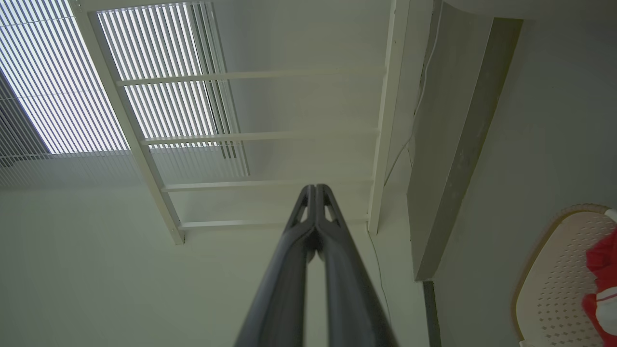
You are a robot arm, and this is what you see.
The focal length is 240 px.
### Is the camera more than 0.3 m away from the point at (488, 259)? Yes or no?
yes

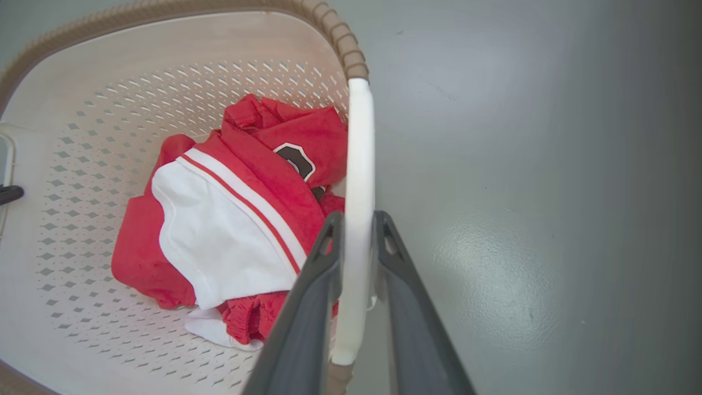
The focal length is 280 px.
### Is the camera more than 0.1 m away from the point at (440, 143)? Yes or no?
yes

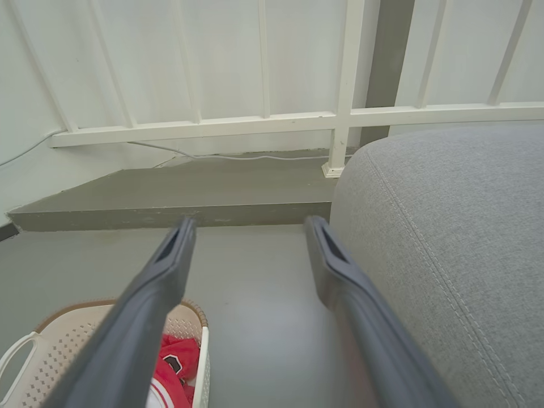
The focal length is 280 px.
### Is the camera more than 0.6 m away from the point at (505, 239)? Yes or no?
no

